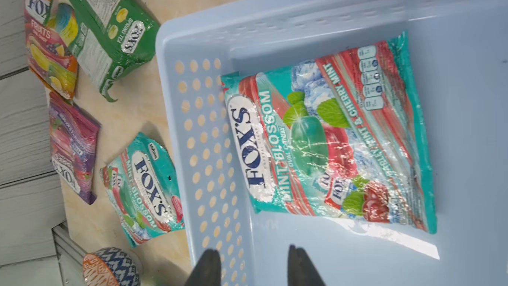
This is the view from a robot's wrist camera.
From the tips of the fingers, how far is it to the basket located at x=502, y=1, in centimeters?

18.4 cm

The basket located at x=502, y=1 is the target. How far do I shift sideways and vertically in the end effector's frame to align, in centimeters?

right 14.0 cm, then up 7.7 cm

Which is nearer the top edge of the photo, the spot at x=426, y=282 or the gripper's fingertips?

the gripper's fingertips

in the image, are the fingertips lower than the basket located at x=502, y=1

yes

